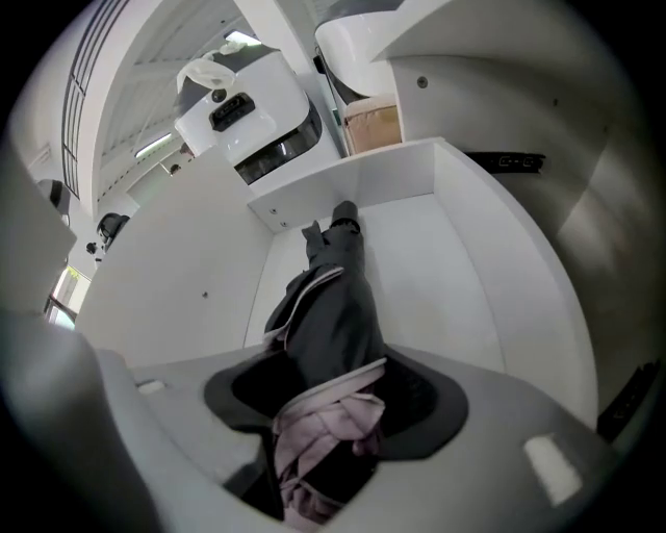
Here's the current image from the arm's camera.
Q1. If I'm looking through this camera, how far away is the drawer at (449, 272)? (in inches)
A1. roughly 6.0 inches

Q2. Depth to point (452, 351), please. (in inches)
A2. roughly 4.5 inches

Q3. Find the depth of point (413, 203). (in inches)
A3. roughly 8.5 inches

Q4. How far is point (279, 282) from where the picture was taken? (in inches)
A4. roughly 9.0 inches

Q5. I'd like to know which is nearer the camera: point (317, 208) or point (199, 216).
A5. point (199, 216)

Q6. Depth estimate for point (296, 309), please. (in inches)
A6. roughly 3.4 inches

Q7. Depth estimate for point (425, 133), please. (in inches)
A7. roughly 6.3 inches

